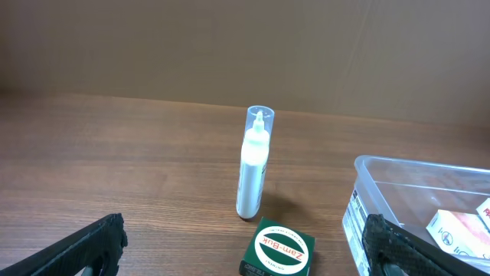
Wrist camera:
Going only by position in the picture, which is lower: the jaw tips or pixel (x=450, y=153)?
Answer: the jaw tips
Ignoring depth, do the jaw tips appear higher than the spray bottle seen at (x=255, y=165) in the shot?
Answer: no
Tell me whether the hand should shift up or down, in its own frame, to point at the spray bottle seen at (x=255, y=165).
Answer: down
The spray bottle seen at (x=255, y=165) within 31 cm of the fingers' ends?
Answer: yes
